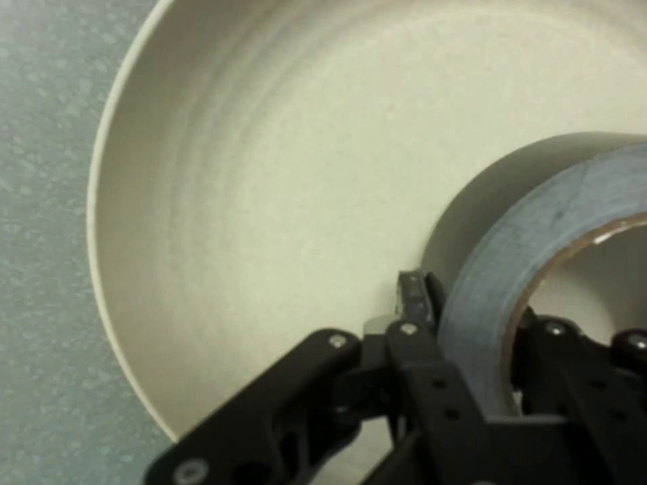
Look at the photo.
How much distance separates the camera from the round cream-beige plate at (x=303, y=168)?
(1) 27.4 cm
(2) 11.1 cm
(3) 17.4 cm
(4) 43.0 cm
(3)
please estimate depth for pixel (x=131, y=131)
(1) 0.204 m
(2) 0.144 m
(2)
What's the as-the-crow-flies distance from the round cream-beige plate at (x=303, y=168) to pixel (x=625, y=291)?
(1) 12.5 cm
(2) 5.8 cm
(1)
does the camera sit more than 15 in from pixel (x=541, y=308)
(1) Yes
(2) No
(2)
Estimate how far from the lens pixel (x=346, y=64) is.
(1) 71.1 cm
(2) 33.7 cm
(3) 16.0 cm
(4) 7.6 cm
(3)
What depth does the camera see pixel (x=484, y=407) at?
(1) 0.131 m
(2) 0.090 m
(1)
